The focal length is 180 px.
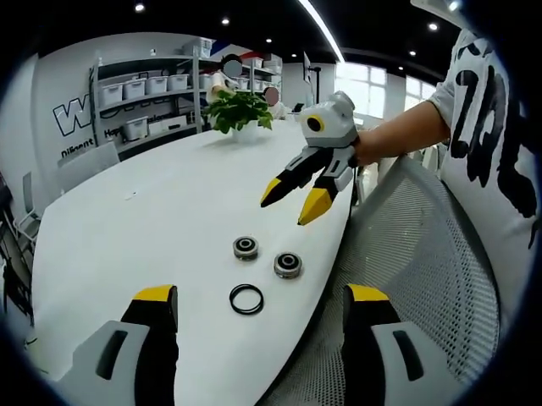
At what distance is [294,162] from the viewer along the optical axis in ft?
0.910

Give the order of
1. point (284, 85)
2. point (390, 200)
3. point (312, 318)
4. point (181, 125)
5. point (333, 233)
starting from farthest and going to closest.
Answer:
point (284, 85), point (181, 125), point (333, 233), point (390, 200), point (312, 318)

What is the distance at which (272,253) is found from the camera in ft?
0.983

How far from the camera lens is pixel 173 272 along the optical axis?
0.253 m

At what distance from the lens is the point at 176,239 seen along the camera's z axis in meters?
0.317

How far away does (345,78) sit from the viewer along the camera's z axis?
4016 mm

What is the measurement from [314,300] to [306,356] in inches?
3.30

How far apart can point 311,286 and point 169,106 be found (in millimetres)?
3282

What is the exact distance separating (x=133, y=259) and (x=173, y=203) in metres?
0.197

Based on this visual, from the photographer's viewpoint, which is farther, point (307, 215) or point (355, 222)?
point (355, 222)

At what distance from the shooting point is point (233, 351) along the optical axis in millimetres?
160

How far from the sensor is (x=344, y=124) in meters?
0.214

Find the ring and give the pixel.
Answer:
(246, 299)

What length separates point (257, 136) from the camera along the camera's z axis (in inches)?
43.01

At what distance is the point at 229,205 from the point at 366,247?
0.311 metres

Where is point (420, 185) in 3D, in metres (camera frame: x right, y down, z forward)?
(0.235, -0.032, 0.203)

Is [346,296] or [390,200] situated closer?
[346,296]

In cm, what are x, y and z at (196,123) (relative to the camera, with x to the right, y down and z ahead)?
(-111.9, -128.4, 240.1)
